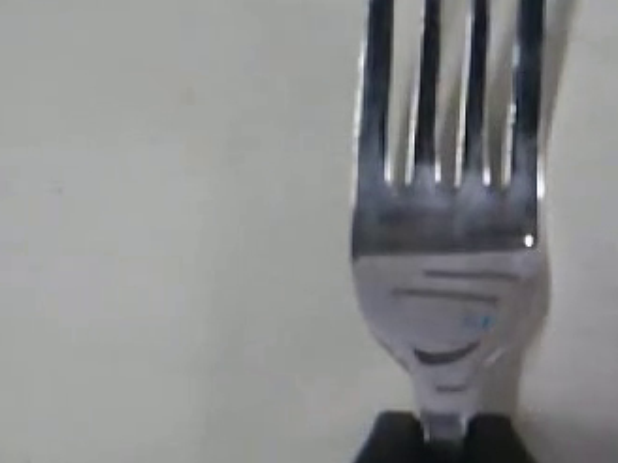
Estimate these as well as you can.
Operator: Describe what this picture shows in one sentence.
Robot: A shiny metal fork lies on a plain pale surface, with two dark gripper tips on either side of its neck at the bottom edge.
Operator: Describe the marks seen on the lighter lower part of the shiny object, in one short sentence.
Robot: It has several dark streaks that look like reflections, including a curved one.
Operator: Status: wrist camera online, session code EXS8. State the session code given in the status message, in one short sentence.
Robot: The session code is EXS8.
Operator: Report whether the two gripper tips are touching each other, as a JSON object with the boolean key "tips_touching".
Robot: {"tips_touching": false}
Operator: So how far away from us is the spot at column 498, row 187 in this picture, in cm? Number only.
Robot: 12.3
